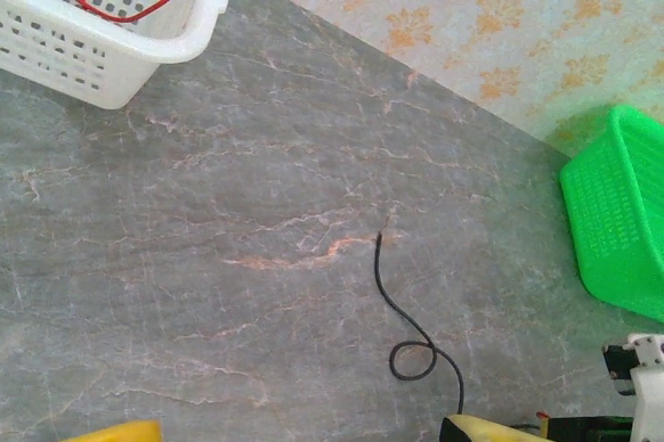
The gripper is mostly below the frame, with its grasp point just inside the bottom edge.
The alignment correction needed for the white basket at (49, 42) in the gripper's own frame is 137 mm left and 80 mm up.
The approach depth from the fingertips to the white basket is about 202 mm.
